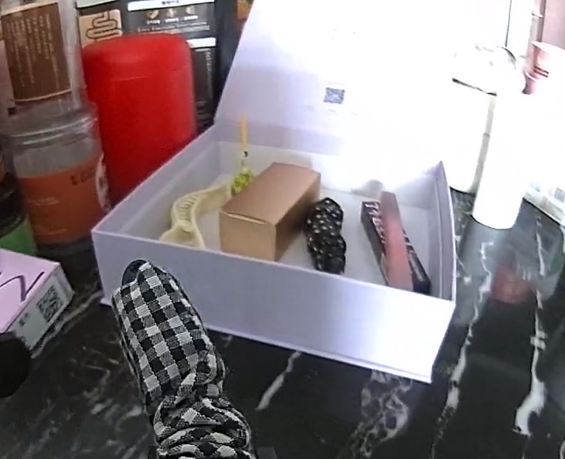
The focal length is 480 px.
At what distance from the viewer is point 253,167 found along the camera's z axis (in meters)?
0.48

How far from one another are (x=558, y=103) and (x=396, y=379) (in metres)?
0.43

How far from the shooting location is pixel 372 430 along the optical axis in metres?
0.23

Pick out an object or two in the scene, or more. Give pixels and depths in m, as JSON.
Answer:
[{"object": "black-and-white checked folded umbrella", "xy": [192, 412], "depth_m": 0.097}]

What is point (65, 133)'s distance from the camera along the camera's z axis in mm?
319

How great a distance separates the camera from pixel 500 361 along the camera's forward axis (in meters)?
0.29

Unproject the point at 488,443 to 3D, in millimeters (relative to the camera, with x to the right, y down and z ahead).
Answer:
(120, 111, 229)

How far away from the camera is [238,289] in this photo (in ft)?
0.90

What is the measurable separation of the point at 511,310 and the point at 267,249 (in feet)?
0.63

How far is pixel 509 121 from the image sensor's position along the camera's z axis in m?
0.40

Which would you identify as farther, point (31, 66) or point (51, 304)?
point (31, 66)

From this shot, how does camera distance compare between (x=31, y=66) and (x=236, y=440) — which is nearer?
(x=236, y=440)

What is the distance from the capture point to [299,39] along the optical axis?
0.49 m

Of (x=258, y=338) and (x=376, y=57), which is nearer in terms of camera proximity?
(x=258, y=338)

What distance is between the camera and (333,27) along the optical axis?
488 mm

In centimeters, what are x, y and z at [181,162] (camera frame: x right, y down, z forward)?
(-8.4, -5.9, 40.0)

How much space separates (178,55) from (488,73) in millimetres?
292

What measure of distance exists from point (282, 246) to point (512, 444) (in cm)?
21.1
